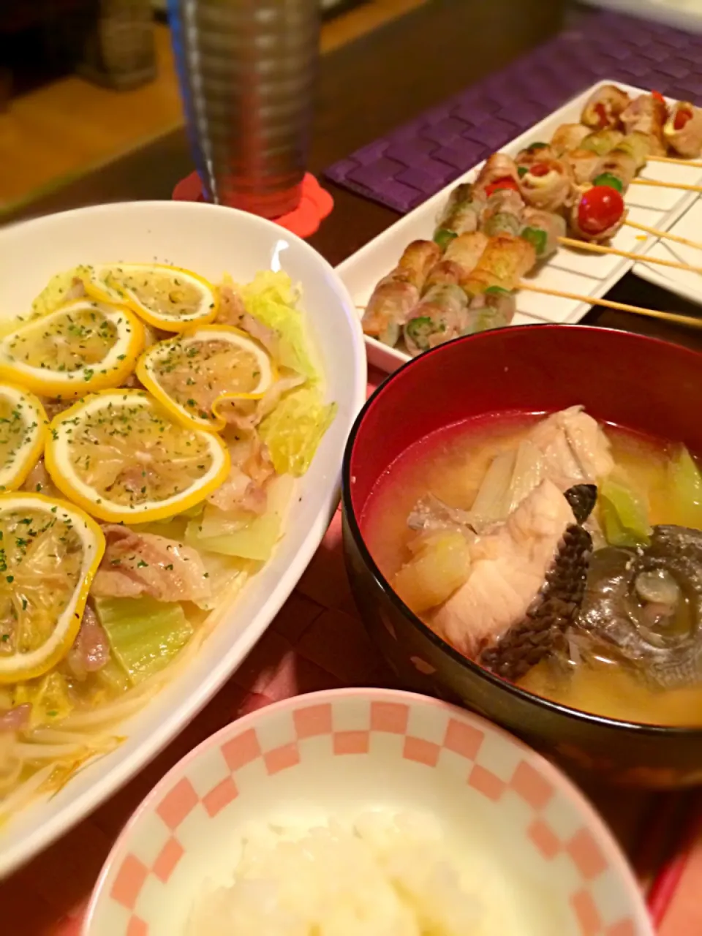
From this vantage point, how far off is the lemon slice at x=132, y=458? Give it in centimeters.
Approx. 41.7 cm.
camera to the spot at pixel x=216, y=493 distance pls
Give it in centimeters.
Approx. 41.2 cm.
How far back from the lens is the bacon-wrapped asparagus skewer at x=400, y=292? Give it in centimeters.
Approx. 51.9 cm.
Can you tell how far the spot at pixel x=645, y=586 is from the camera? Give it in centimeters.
Approx. 36.6 cm.
